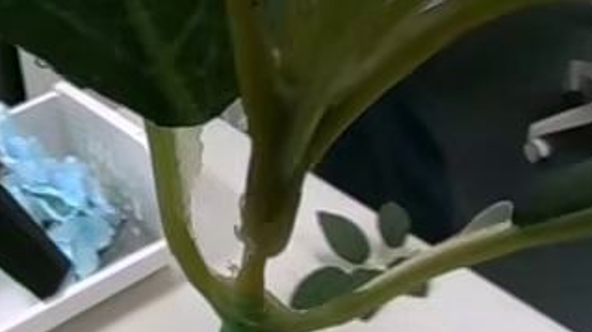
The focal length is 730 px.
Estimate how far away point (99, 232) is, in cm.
68.5
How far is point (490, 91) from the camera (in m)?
2.354
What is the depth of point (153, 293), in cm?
66.6
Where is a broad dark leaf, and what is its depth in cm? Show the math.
Location: (344, 238)
Edge pixels: (320, 212), (367, 259)
Apparent size = √((367 - 320)² + (259 - 212)²) = 66 px
Actual size ≈ 5.8 cm
Distance from the camera = focal length · actual size / apparent size = 730 · 5.8 / 66 = 64.2 cm
